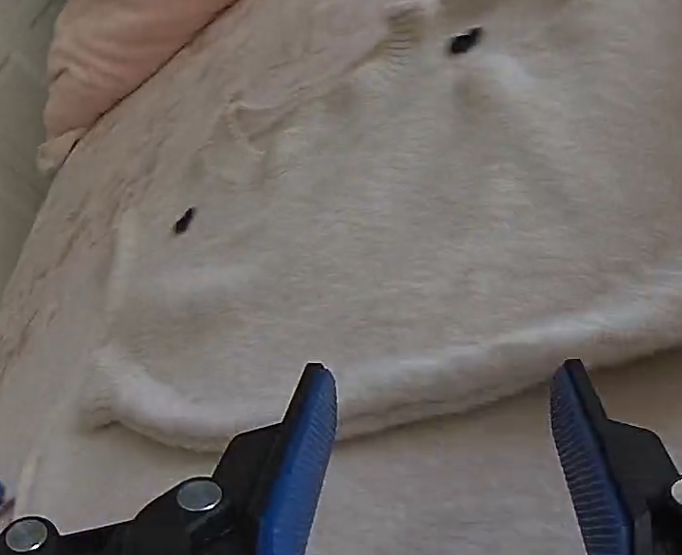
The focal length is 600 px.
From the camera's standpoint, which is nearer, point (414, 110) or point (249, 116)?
point (414, 110)

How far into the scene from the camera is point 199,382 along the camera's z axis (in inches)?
11.28

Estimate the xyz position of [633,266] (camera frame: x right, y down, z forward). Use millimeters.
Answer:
(78, -2, 149)

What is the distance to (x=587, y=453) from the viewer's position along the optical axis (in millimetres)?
86

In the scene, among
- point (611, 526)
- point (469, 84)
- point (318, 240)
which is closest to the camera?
point (611, 526)

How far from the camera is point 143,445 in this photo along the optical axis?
0.299 metres

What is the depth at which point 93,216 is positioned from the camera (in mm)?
609

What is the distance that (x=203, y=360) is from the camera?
11.68 inches

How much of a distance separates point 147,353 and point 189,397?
7.5 centimetres

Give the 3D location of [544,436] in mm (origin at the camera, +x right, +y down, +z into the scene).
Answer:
(56, 46, 160)

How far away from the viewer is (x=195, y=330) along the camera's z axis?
319 millimetres

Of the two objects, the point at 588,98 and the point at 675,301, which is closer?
the point at 675,301

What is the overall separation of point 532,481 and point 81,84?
88.3 centimetres

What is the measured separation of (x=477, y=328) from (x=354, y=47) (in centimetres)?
26.3

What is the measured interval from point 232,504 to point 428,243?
0.157 metres

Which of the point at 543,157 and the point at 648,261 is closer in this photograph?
the point at 648,261

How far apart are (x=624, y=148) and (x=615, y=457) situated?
122mm

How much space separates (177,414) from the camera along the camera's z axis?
0.270 metres

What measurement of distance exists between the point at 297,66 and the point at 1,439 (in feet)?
1.441

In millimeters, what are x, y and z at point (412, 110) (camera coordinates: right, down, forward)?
(33, -80, 279)

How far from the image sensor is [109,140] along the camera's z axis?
0.763m

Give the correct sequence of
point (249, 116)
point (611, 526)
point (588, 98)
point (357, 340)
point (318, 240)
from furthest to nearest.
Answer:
point (249, 116), point (318, 240), point (357, 340), point (588, 98), point (611, 526)

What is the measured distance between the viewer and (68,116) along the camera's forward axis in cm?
88.0
